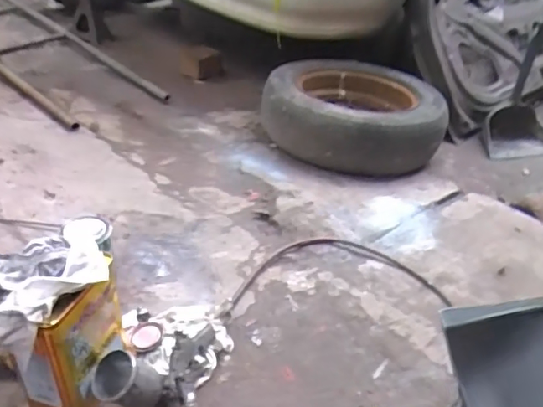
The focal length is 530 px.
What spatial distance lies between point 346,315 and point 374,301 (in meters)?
0.079

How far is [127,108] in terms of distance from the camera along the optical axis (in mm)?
1783

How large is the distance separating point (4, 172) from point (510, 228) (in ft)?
4.462

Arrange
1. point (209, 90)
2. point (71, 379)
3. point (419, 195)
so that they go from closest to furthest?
point (71, 379)
point (419, 195)
point (209, 90)

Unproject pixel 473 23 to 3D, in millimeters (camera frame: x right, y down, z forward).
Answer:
(706, -627, 1865)

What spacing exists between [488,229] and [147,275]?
2.824 feet

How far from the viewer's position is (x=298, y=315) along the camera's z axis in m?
1.095

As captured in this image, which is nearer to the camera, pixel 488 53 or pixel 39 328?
pixel 39 328

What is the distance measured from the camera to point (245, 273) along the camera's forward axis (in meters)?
1.176

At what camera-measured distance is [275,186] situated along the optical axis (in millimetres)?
1443

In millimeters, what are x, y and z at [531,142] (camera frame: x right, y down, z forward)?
(916, -214, 1882)

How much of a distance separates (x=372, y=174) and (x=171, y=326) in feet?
2.745

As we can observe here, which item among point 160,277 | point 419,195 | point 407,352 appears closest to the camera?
point 407,352

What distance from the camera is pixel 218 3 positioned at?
6.440ft

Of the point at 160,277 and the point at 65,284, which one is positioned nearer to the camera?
the point at 65,284

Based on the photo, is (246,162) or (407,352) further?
(246,162)

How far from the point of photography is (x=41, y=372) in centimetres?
78.3

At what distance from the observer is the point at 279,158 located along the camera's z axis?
1589mm

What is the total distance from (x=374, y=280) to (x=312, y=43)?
0.893 meters

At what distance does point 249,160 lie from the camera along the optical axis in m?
1.563

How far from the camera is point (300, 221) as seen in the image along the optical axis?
1.312 m

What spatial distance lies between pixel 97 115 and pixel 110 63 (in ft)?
1.100

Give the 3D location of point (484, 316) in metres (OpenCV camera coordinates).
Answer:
(0.205, 0.109, 0.515)
